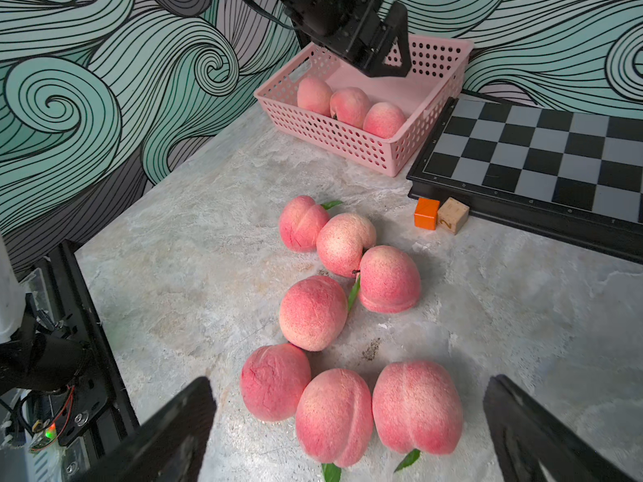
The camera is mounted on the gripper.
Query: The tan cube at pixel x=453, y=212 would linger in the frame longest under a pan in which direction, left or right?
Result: right
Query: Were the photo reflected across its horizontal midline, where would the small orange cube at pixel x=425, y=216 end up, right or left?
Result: right
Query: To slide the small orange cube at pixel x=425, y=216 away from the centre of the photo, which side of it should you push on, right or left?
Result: left
